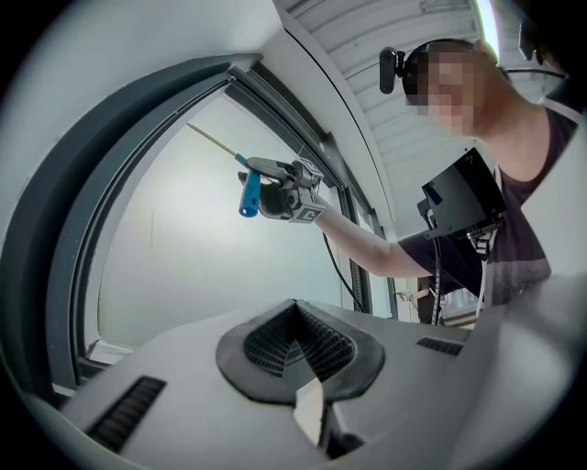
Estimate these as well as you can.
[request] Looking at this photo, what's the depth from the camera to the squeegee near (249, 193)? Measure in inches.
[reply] 8.1 inches
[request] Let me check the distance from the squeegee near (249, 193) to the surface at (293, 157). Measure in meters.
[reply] 0.509 meters
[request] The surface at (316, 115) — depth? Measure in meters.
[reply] 0.996 meters
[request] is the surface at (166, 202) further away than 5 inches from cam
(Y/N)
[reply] Y
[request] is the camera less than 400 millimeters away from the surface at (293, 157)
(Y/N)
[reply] N
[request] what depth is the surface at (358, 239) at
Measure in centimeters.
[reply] 28.4 centimeters
